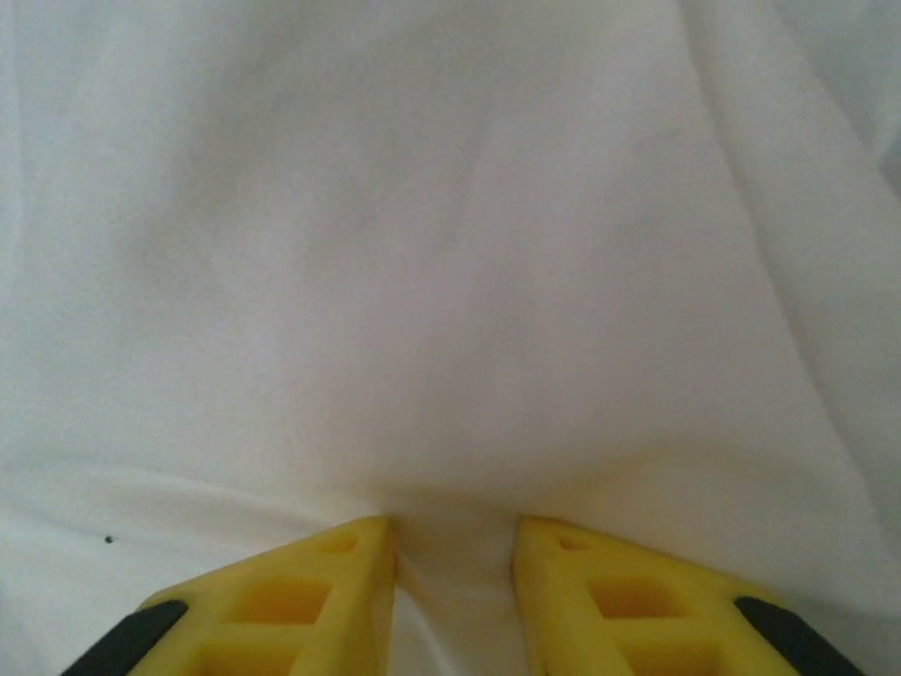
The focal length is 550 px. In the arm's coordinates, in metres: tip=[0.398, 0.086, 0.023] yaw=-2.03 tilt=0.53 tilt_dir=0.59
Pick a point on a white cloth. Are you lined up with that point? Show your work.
White cloth: pixel (445, 266)
Where the gripper would land: (464, 533)
Gap right in the picture ≈ -0.004 m
Gap up in the picture ≈ 0.046 m
Picture right, in the arm's axes = (cos(yaw), sin(yaw)) = (cos(-2.03), sin(-2.03)) = (-0.443, -0.896)
Picture up, in the arm's axes = (-sin(yaw), cos(yaw)) = (0.896, -0.443)
Move = gap right × picture right + gap up × picture up = -0.004 × (-0.443, -0.896) + 0.046 × (0.896, -0.443) = (0.043, -0.017) m
New position = tip + move = (0.398, 0.086) + (0.043, -0.017) = (0.441, 0.069) m
Distance to move = √(0.043² + (-0.017)²) = 0.046 m
Lined up (within 0.02 m)? 0.046 ≥ 0.02, so no
